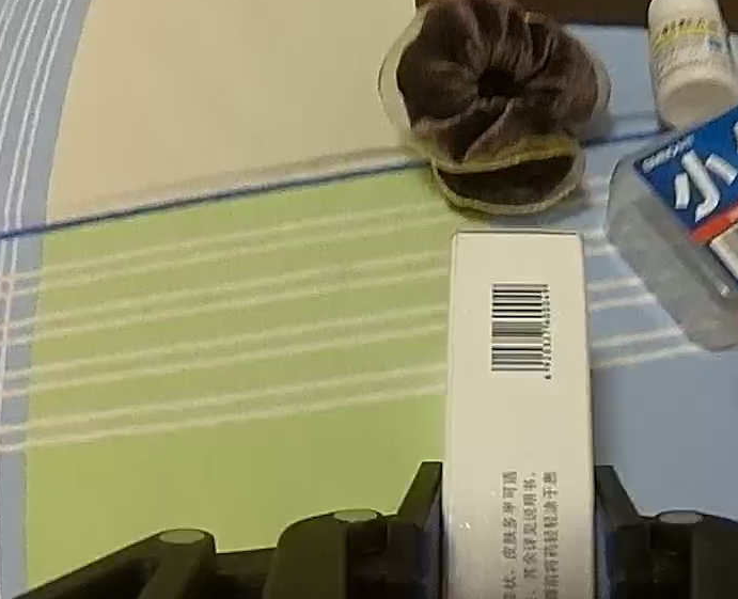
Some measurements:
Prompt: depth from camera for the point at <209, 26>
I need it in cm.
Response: 30.2 cm

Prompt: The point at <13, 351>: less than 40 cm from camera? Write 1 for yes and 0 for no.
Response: 1

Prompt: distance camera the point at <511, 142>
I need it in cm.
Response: 22.3 cm

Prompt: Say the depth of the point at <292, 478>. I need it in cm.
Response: 21.8 cm

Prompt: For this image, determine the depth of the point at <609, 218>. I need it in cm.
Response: 23.1 cm

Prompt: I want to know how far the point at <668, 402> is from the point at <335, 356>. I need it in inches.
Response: 3.8 in

